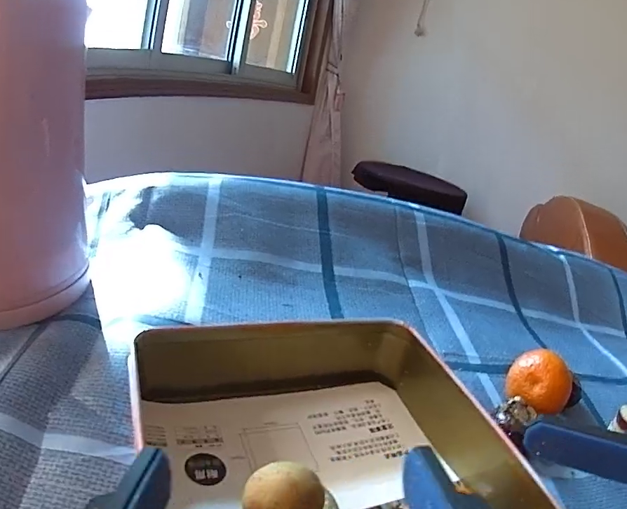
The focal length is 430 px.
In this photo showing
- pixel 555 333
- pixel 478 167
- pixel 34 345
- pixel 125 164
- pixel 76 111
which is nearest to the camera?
pixel 34 345

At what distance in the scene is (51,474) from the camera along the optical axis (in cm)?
14.0

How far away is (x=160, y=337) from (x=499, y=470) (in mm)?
167

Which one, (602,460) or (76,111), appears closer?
(602,460)

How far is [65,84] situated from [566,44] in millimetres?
2627

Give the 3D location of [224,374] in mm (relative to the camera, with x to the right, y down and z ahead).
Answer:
(-46, 60, 210)

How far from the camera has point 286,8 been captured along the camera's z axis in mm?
2016

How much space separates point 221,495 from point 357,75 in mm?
2647

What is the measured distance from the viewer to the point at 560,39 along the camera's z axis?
1961 mm

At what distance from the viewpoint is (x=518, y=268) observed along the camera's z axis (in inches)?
17.46

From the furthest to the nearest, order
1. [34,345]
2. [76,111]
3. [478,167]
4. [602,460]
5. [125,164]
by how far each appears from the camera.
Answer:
[478,167]
[125,164]
[76,111]
[34,345]
[602,460]

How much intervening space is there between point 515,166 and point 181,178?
2.345 meters

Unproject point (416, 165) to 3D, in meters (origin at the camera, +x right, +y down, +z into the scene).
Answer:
(0.617, -0.556, 2.521)

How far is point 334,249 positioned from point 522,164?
2300 mm

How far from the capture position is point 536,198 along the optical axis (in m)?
2.284

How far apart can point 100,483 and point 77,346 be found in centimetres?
10.1

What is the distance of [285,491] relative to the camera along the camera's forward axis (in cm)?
11.6

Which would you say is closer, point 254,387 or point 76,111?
point 254,387

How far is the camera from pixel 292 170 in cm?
238.6

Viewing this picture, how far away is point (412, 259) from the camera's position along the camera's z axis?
0.408 meters

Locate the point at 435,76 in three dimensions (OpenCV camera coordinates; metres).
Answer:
(0.722, -1.081, 2.333)

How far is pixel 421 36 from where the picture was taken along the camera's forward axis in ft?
7.506

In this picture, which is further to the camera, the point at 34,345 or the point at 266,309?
the point at 266,309
